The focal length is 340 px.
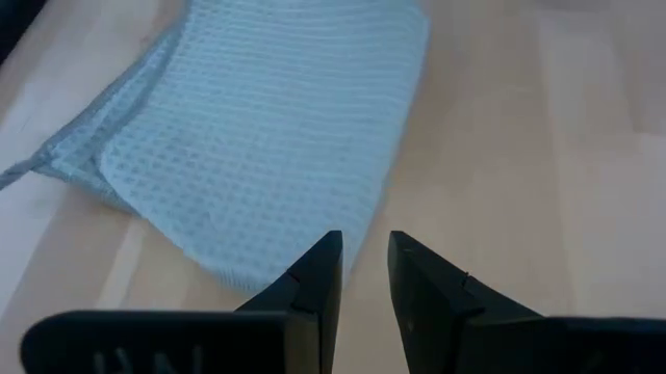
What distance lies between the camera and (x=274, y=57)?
215 millimetres

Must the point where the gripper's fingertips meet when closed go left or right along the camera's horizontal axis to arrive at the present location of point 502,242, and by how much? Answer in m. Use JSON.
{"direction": "right", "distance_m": 0.075}

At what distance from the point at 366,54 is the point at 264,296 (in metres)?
0.182

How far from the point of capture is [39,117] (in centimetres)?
22.0

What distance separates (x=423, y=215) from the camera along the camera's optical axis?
0.180m

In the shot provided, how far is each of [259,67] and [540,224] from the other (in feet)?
0.610

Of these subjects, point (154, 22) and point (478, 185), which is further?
point (154, 22)

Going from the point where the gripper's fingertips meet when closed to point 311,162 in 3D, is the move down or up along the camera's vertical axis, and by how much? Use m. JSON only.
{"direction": "up", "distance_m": 0.034}

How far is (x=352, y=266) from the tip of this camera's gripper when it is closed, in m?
0.064

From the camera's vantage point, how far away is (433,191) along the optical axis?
0.186m

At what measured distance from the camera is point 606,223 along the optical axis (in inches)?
6.74

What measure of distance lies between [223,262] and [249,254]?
0.014 m

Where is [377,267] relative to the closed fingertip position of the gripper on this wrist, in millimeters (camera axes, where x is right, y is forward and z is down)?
(11, 61, 20)

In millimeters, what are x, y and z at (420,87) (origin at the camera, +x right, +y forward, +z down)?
(54, 214, -66)

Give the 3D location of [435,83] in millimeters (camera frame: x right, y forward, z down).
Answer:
(64, 215, -68)

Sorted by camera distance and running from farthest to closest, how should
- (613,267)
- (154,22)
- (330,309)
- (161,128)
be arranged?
1. (154,22)
2. (161,128)
3. (613,267)
4. (330,309)

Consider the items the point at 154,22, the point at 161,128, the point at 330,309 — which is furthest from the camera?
the point at 154,22

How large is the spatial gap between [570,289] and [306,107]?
0.166m

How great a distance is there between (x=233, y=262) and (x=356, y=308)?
0.064 meters

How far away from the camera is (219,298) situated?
165mm

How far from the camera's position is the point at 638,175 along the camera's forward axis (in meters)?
0.180

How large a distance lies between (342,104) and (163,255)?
0.128m

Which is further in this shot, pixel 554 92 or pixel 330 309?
pixel 554 92

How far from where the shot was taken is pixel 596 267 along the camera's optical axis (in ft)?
0.536

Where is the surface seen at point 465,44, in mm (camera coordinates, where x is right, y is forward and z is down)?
(87, 226, -99)

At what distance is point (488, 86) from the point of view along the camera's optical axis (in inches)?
8.28

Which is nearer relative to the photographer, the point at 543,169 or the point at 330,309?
the point at 330,309
